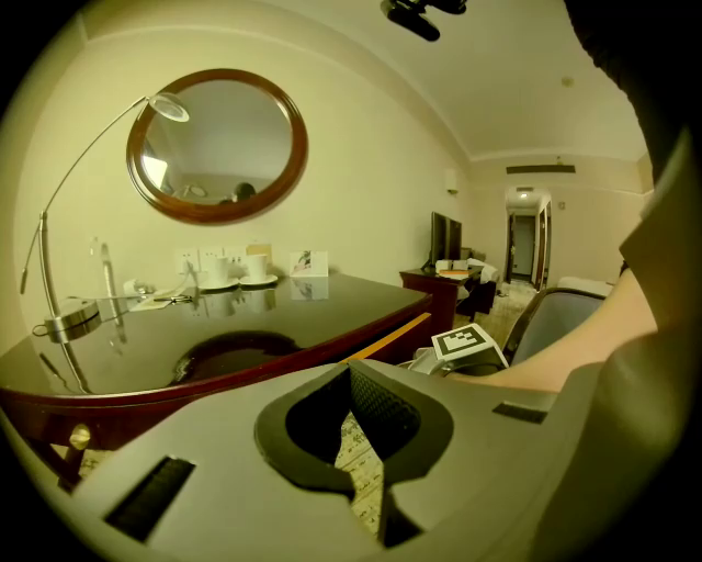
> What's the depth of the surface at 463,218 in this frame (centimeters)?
~226.5 cm
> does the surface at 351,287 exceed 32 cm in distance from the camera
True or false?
true
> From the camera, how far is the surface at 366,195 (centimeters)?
~97.6 cm
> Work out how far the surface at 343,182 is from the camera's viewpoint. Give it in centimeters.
~86.2 cm
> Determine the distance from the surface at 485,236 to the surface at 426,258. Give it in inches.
~93.4 in
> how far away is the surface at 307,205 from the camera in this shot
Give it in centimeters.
~75.6 cm
